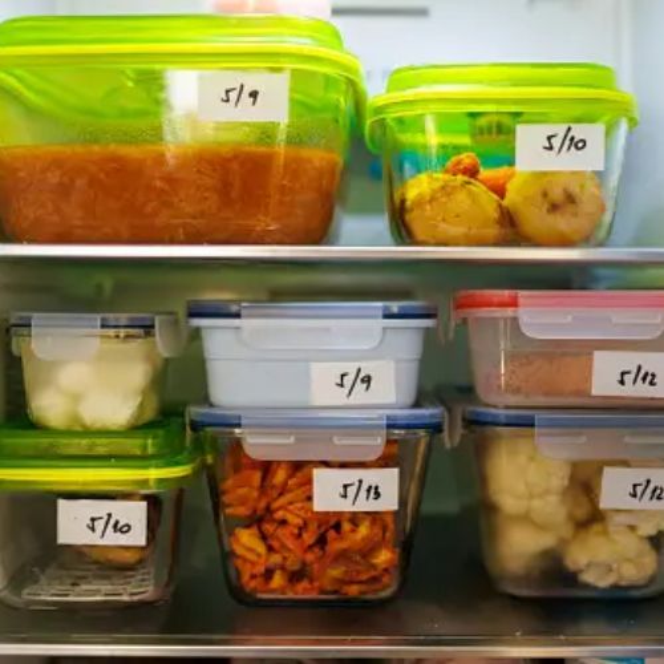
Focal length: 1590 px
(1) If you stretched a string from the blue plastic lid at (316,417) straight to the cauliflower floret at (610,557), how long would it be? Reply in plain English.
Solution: 204 millimetres or so.
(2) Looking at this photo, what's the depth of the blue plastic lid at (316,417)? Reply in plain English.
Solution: About 971 millimetres.
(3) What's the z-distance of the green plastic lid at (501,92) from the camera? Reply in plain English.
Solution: The camera is 968 millimetres from the green plastic lid at (501,92).
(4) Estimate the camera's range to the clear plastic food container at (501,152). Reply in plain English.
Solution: The clear plastic food container at (501,152) sits about 981 millimetres away.
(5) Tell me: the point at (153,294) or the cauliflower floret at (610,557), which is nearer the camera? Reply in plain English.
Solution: Pretty sure it's the cauliflower floret at (610,557).
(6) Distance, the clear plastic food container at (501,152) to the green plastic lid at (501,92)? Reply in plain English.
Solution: Roughly 37 millimetres in a straight line.
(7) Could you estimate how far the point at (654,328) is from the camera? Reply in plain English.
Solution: I'd say 973 millimetres.
